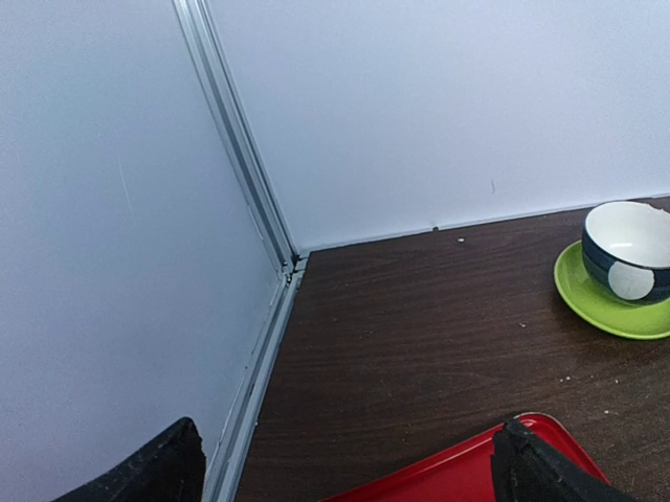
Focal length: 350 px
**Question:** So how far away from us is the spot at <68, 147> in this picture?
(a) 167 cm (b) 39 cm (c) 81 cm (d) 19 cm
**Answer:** d

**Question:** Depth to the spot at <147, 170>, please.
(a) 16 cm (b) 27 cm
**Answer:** b

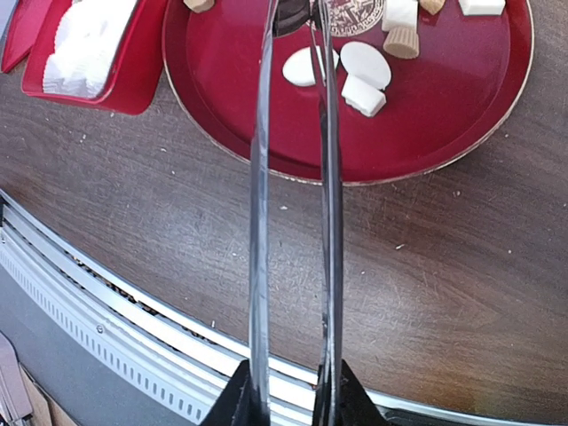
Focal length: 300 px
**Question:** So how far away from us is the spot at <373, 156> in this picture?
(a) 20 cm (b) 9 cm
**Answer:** a

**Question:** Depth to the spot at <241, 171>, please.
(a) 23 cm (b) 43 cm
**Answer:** a

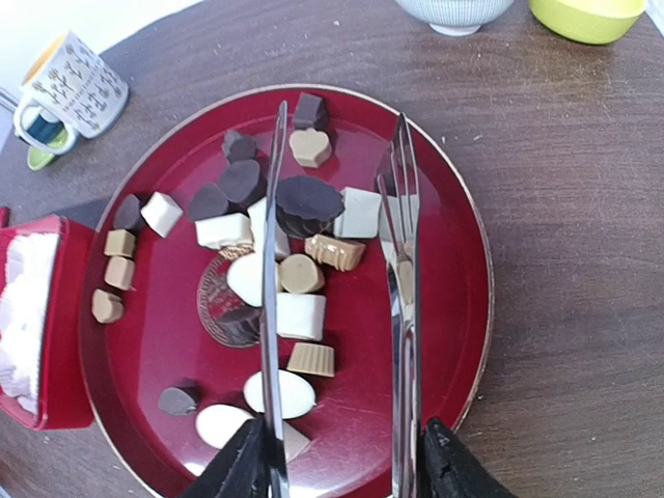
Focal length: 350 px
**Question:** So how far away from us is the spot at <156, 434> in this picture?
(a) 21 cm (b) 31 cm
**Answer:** a

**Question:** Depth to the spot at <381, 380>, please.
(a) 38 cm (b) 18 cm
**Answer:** b

